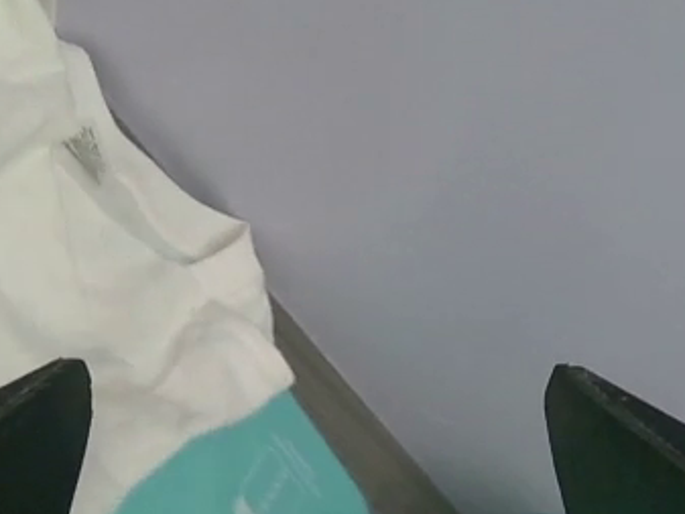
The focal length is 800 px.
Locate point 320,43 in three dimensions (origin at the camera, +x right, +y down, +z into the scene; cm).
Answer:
(-0.9, -8.7, 32.7)

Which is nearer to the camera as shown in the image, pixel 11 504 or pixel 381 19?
pixel 11 504

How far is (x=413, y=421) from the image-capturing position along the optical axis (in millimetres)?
486

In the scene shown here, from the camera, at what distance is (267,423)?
0.405 meters

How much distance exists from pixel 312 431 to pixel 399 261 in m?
0.108

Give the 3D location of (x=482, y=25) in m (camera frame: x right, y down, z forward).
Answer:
(0.052, -0.086, 0.299)

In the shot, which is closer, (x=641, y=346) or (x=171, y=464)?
(x=171, y=464)

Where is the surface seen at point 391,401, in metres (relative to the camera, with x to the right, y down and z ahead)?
(0.029, 0.088, 0.480)

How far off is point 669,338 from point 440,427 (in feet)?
0.523

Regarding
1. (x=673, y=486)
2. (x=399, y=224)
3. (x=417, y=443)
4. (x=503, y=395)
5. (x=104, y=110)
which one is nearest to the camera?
(x=673, y=486)

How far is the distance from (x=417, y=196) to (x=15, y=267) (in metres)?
0.175

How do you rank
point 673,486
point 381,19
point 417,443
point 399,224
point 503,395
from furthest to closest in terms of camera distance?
point 417,443 → point 503,395 → point 399,224 → point 381,19 → point 673,486

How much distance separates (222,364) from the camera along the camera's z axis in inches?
14.19

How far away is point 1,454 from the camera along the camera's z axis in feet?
0.356

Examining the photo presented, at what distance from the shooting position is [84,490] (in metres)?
0.282

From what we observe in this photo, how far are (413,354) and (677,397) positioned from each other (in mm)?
137

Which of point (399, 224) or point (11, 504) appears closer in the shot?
point (11, 504)

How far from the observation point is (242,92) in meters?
0.358

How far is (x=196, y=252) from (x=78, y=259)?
2.56 inches

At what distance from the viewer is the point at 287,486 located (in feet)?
1.325

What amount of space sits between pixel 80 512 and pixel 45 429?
7.00 inches

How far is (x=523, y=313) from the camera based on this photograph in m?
0.394

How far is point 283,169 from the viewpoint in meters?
0.381
